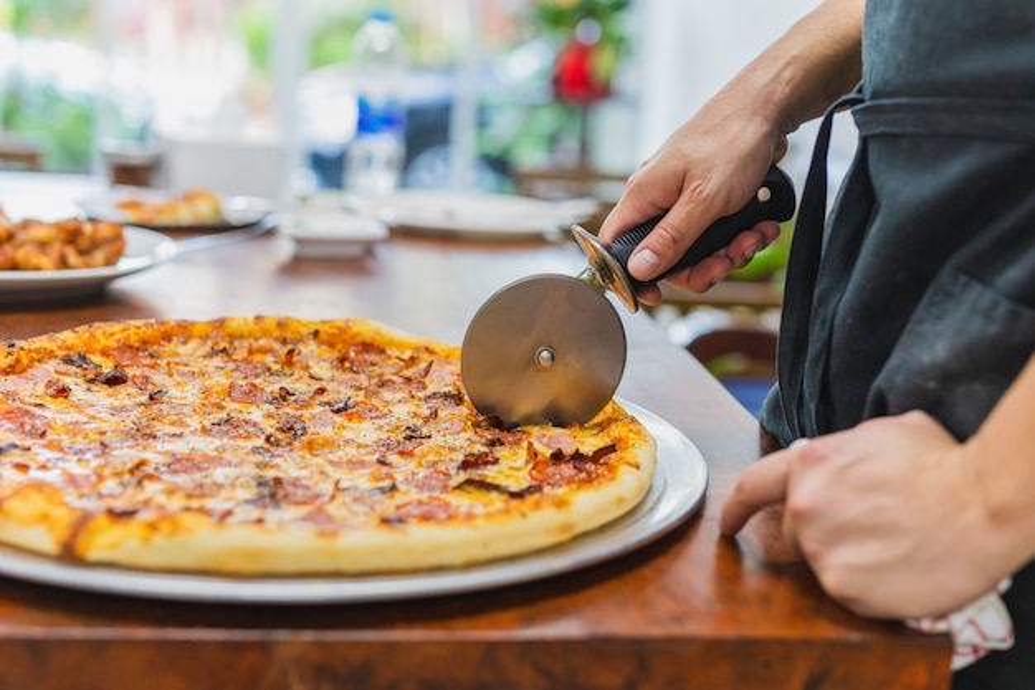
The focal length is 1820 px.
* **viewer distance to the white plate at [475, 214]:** 6.1 ft
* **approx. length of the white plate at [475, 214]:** 0.8 ft
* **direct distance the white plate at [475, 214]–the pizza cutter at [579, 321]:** 2.8 ft
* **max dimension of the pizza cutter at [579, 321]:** 0.7 ft
